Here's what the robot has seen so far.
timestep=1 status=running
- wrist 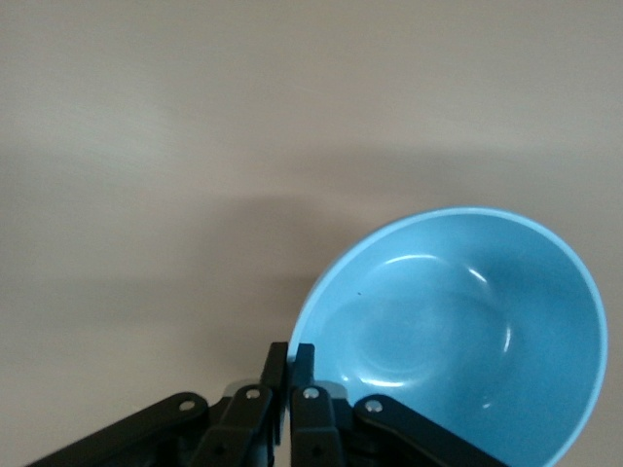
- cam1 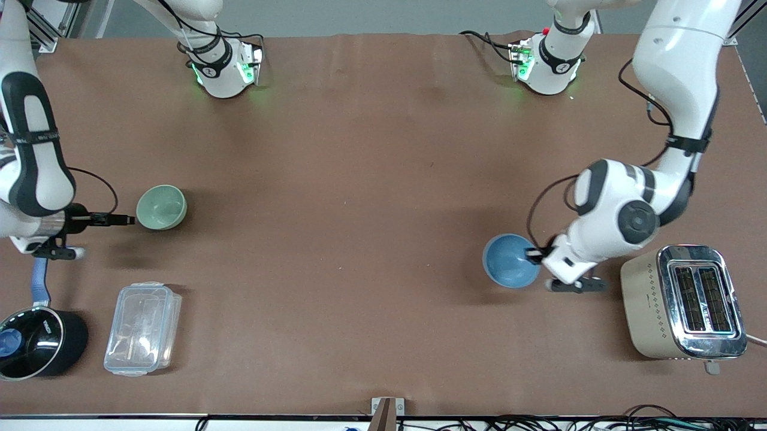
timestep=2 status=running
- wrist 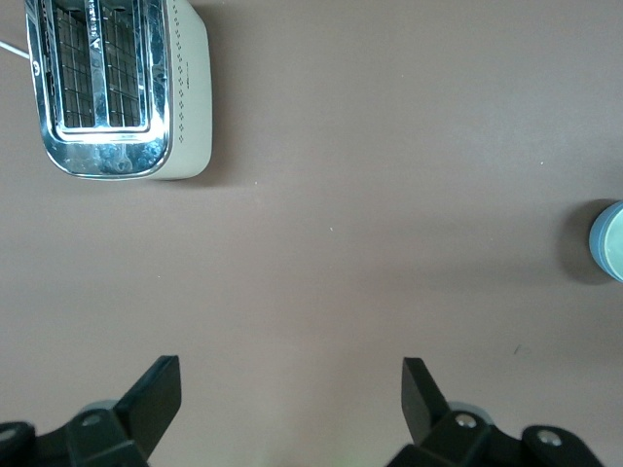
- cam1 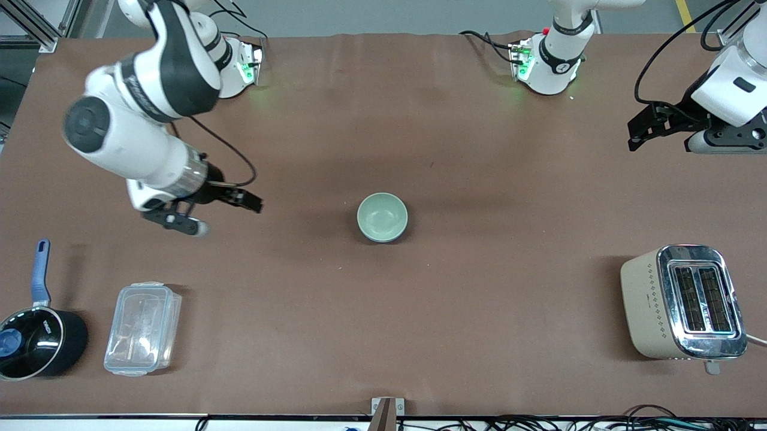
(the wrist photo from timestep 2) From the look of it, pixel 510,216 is 593 millimeters from the camera.
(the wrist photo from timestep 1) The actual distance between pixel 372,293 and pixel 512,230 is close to 67 millimeters.
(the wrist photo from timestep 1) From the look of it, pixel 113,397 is 263 millimeters from the camera.
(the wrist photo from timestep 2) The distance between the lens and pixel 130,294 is 635 millimeters.
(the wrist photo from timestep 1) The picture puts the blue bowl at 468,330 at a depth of 184 millimeters.
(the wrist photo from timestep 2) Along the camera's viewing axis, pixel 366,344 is 634 millimeters out.
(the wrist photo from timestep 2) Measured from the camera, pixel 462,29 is 553 millimeters away.
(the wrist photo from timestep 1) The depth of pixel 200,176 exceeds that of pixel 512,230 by 85 millimeters.
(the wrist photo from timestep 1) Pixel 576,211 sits 267 millimeters from the camera.
